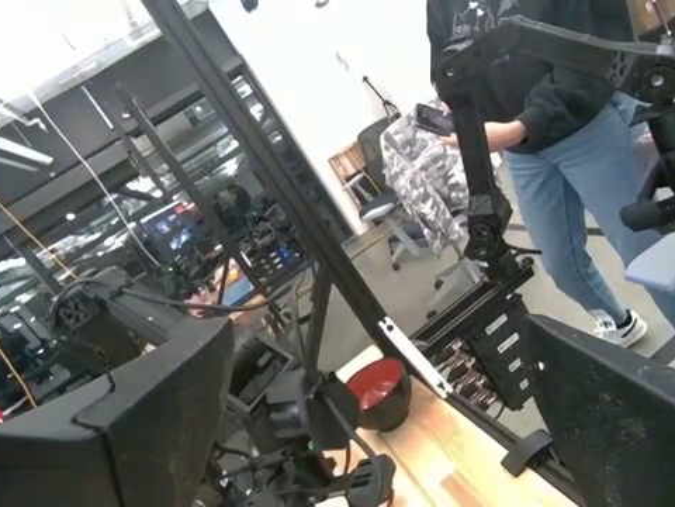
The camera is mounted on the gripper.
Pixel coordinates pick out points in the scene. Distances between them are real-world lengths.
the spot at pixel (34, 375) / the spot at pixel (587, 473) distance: 5.14 meters
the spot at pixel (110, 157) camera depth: 4.34 meters
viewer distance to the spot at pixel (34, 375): 4.21 meters
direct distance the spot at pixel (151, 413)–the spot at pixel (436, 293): 3.10 meters
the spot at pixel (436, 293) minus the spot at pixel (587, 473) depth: 2.99 meters
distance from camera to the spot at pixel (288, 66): 5.08 meters
